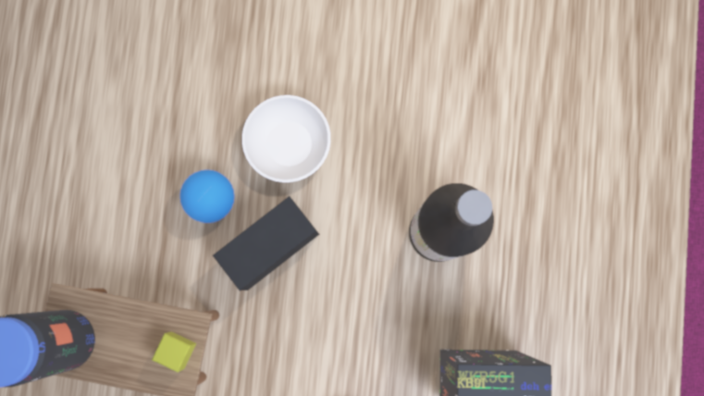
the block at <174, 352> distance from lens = 0.752 metres
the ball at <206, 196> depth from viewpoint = 0.851 metres
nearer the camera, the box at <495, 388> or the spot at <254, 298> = The box at <495, 388>
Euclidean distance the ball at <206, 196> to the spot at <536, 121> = 0.436 metres
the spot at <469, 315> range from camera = 0.894 metres
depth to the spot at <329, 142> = 0.886 metres
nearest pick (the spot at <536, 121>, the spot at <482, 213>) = The spot at <482, 213>
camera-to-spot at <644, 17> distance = 0.939 metres
